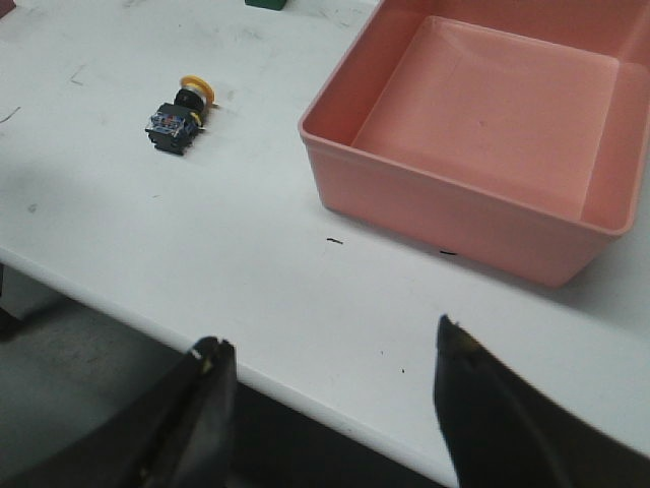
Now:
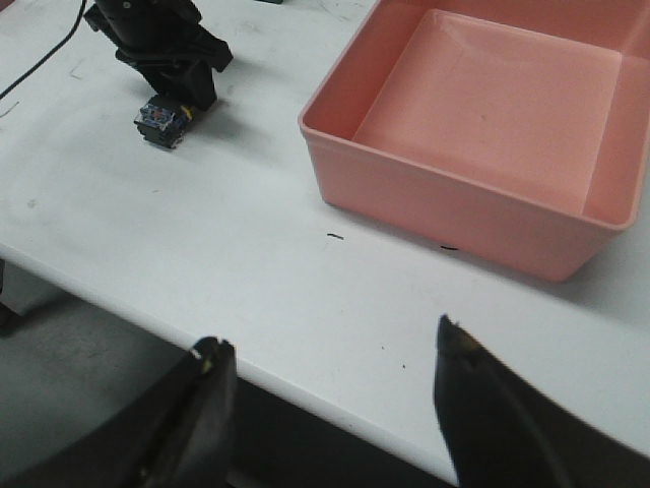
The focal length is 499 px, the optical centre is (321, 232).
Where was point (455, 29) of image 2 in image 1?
[454, 36]
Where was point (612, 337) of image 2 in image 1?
[611, 341]
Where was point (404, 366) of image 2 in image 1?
[403, 371]
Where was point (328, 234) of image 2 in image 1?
[327, 239]
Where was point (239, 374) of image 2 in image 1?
[238, 378]
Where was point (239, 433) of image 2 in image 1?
[238, 438]
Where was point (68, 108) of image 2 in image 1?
[69, 113]
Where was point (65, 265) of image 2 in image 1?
[65, 270]
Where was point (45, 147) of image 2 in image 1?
[46, 152]
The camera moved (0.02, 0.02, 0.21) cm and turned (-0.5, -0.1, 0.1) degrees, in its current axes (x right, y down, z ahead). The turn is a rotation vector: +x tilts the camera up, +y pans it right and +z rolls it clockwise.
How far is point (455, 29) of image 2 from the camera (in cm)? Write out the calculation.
Same point in image 1: (454, 36)
Lens distortion: small
With the camera's turn undone = (454, 36) rotated by (0.5, 0.1, -0.1) degrees = (455, 31)
Parallax in y = 31 - 29 = 2 px, too small to triangulate
Estimated depth ~ 56.7 cm
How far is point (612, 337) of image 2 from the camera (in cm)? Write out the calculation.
Same point in image 1: (611, 341)
Lens distortion: small
With the camera's turn undone = (611, 341) rotated by (0.5, 0.1, -0.1) degrees = (612, 336)
Parallax in y = 336 - 337 = -1 px, too small to triangulate
Estimated depth ~ 37.7 cm
